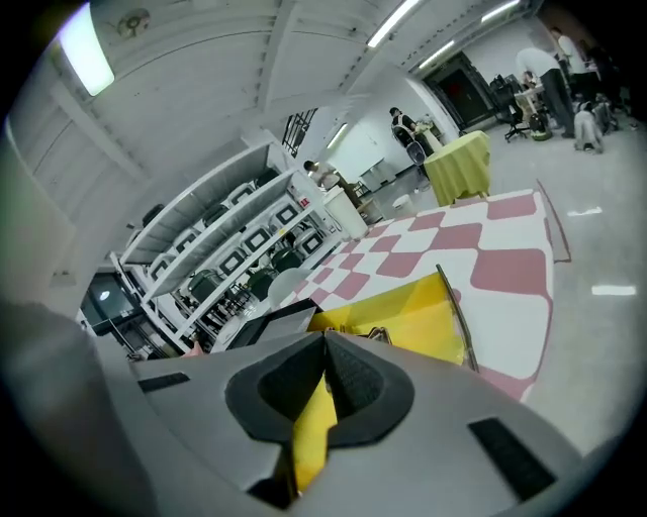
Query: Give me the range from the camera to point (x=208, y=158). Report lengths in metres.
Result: approx. 1.789 metres
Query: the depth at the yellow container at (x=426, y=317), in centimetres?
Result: approx. 15.2 centimetres
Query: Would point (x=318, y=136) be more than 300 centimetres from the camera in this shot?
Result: yes
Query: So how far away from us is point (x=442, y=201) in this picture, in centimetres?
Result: approx. 117.8 centimetres
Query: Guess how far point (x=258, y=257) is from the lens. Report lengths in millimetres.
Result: approx. 1314 millimetres
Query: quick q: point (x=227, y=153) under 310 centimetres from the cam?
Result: yes
